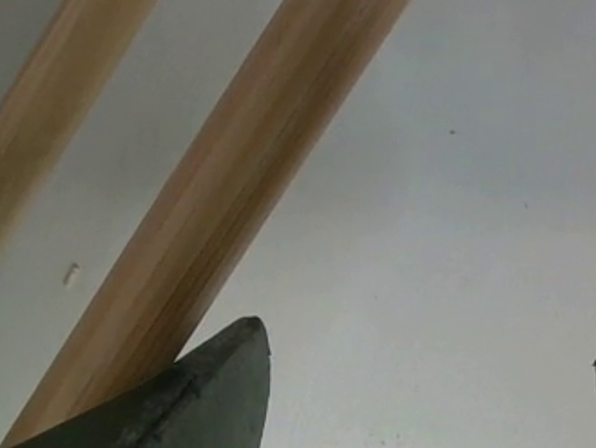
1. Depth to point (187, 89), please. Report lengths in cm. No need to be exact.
roughly 21 cm
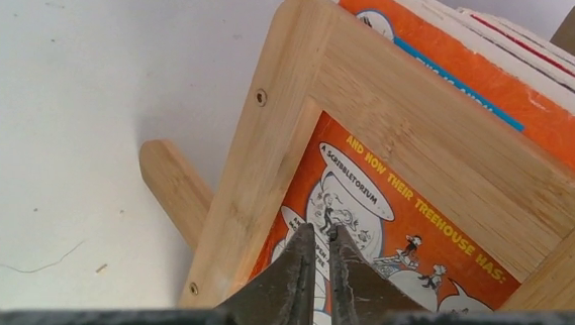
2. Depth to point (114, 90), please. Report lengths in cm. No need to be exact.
roughly 26 cm
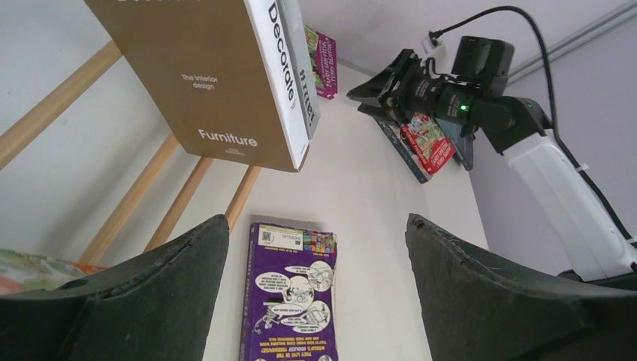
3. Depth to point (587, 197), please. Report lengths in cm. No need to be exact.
roughly 36 cm
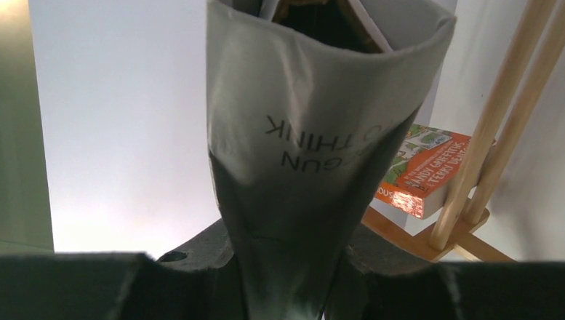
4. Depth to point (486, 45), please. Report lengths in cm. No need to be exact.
roughly 43 cm
